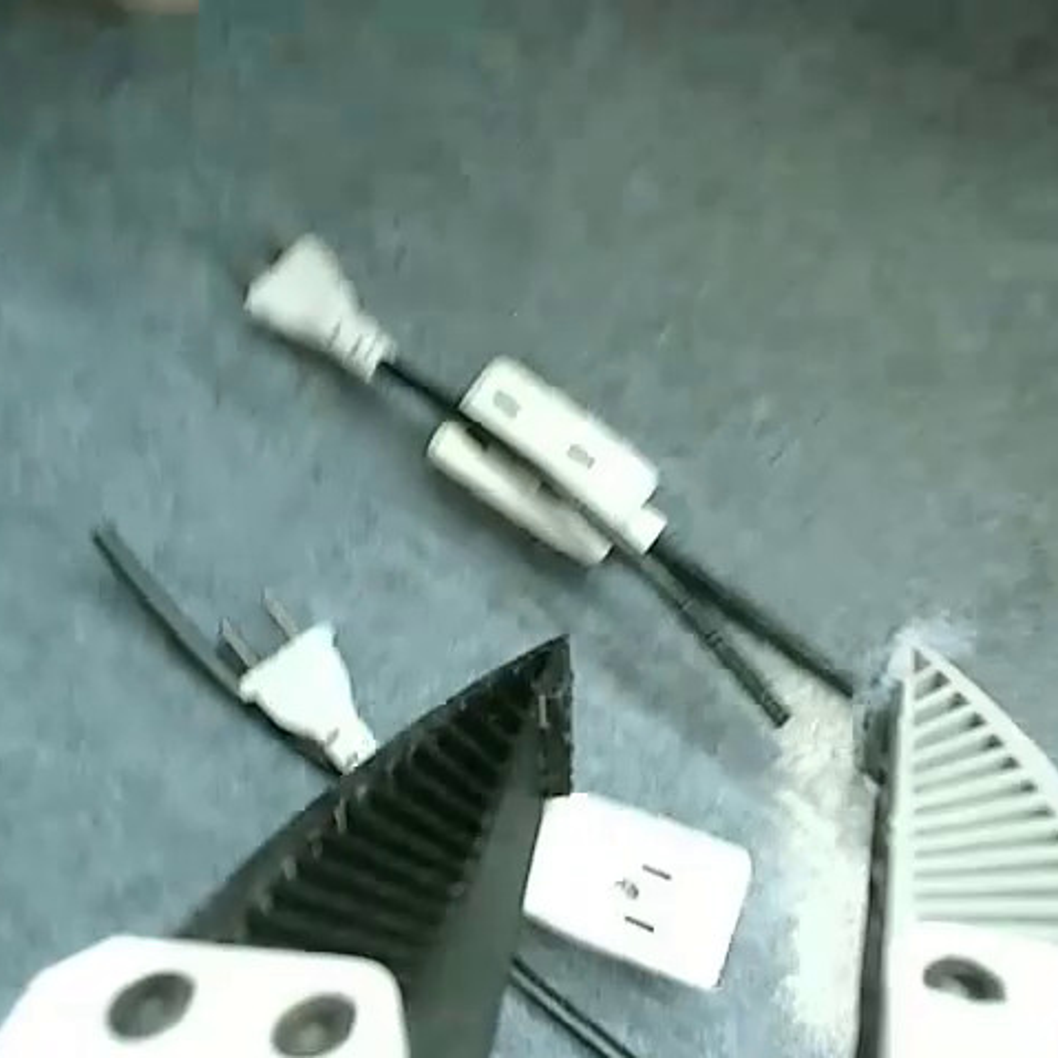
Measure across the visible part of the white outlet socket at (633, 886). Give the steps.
True size ≈ 3.1 cm
Opposite edges: (610, 953), (658, 818)
Apparent size = √((658 − 610)² + (953 − 818)²) = 143 px
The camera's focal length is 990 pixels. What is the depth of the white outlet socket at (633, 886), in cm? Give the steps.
Distance = focal length × true size ÷ apparent size = 990 × 3.1 ÷ 143 = 21.5 cm
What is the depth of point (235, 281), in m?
0.26
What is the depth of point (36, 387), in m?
0.25
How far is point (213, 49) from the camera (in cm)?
26.0
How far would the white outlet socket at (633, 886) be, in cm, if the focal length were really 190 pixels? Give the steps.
Distance = focal length × true size ÷ apparent size = 190 × 3.1 ÷ 143 = 4.1 cm
